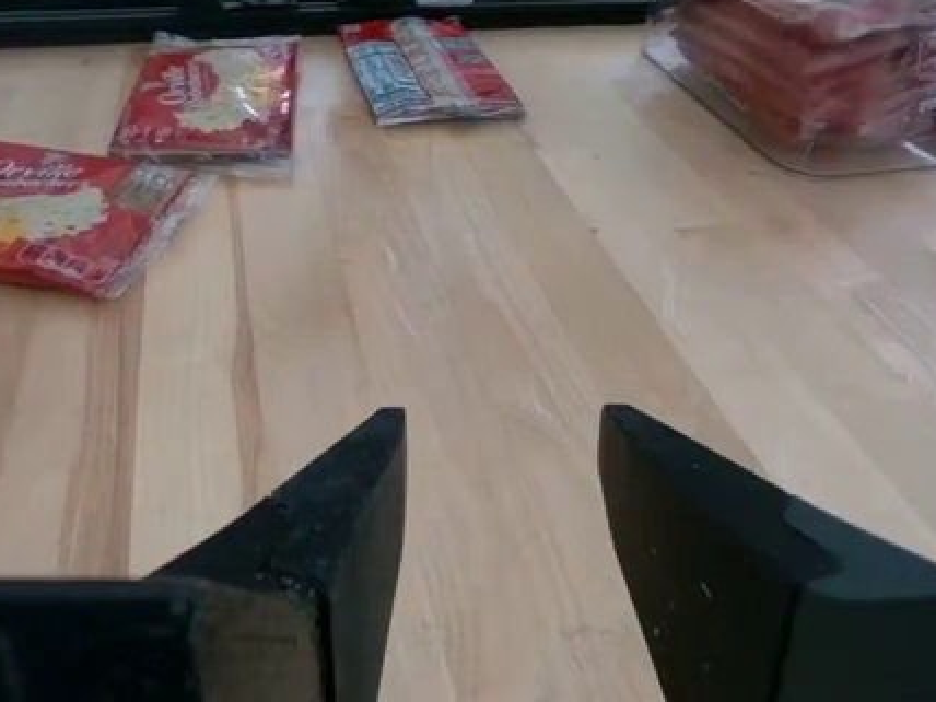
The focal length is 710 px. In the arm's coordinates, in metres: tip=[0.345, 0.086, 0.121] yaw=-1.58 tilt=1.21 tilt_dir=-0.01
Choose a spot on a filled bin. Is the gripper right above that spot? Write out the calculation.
Filled bin: at (834, 47)
Going straight down, the gripper lands: below the image
Offset right in the image ≈ 0.222 m
Offset up in the image ≈ 0.345 m
Image right, in the arm's axes = (cos(yaw), sin(yaw)) = (cos(-1.58), sin(-1.58)) = (-0.009, -1.000)
Image up, in the arm's axes = (-sin(yaw), cos(yaw)) = (1.000, -0.009)
Move = offset right * image right + offset up * image up = 0.222 * (-0.009, -1.000) + 0.345 * (1.000, -0.009) = (0.343, -0.225) m
New position = tip + move = (0.345, 0.086) + (0.343, -0.225) = (0.688, -0.139) m
Length of the move = sqrt(0.343^2 + (-0.225)^2) = 0.410 m
Lined up (within 0.02 m)? 0.410 >= 0.02, so no
